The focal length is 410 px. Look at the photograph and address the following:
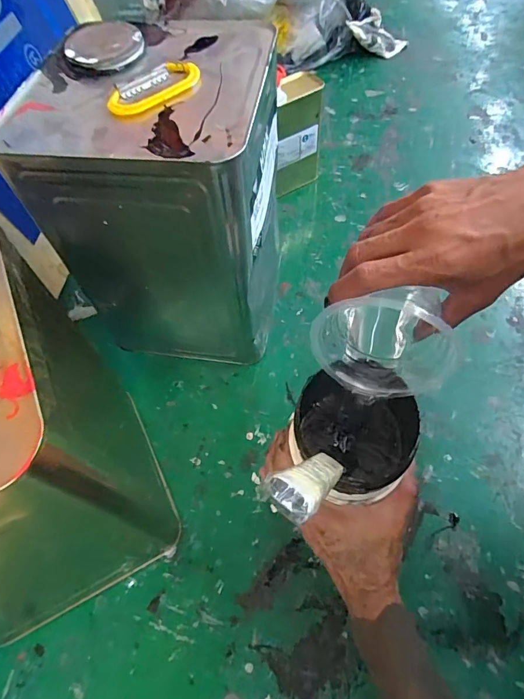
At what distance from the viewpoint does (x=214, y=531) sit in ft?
1.674

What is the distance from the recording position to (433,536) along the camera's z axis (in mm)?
499

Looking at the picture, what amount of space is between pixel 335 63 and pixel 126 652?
118.5cm

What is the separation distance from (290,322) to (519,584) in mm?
420

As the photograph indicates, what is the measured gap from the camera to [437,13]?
1115mm

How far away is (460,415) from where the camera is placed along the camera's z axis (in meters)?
0.567

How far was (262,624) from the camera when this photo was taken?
46.3 cm

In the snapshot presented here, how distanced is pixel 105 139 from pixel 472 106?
2.883ft

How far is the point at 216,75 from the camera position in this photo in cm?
38.3

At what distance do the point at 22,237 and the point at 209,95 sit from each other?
388mm

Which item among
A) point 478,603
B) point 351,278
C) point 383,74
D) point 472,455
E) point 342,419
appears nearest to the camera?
point 351,278

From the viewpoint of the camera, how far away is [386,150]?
84.1 centimetres

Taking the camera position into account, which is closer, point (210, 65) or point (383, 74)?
point (210, 65)

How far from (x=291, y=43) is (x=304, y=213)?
0.497 metres

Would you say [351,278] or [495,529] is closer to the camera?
[351,278]

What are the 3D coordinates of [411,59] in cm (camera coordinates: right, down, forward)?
(36.9, -71.7, 99.8)

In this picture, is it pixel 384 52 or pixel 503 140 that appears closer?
pixel 503 140

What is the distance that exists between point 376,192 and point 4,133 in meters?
0.626

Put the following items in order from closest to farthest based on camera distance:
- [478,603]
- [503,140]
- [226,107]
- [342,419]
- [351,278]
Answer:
[351,278], [226,107], [342,419], [478,603], [503,140]

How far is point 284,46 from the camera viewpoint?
0.946 metres

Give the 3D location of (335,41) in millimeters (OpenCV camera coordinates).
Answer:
(178, -746, 970)

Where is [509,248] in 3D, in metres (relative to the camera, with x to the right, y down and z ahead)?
(0.168, -0.069, 0.283)

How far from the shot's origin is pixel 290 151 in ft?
2.381
